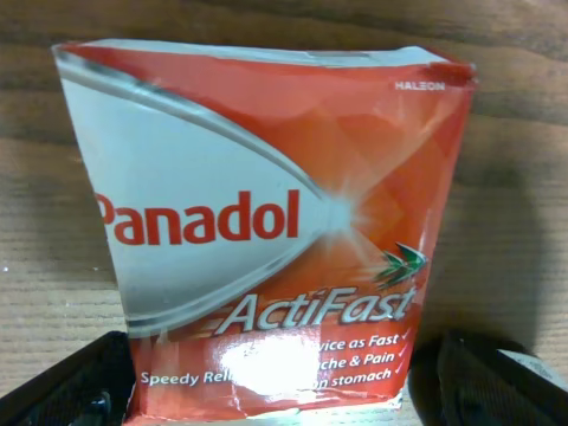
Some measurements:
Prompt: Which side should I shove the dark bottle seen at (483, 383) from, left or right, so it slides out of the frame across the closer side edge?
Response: left

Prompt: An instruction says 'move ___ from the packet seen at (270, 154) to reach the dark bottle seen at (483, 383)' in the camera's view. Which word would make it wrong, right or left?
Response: left

